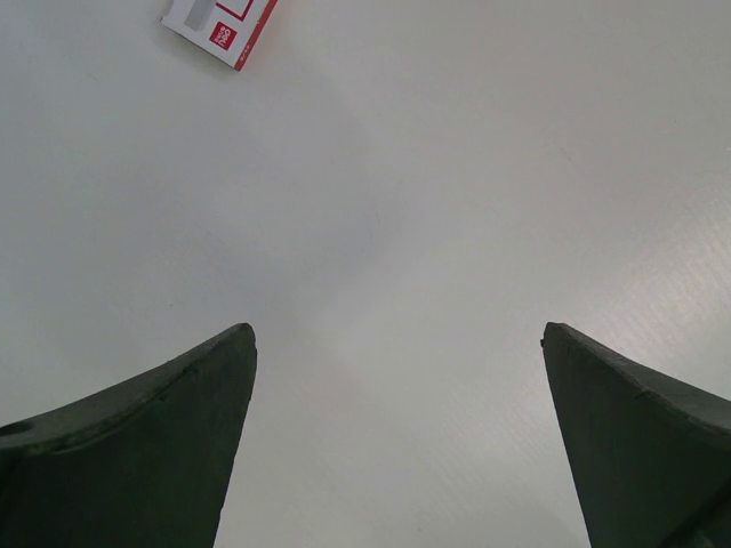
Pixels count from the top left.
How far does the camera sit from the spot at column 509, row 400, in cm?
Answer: Around 25.1cm
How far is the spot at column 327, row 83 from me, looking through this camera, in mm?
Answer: Around 244mm
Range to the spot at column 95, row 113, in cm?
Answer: Around 26.1cm
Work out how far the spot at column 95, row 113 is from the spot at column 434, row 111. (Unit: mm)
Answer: Around 172mm
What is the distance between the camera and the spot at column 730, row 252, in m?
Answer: Around 0.228m
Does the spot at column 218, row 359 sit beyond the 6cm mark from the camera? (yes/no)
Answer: Yes
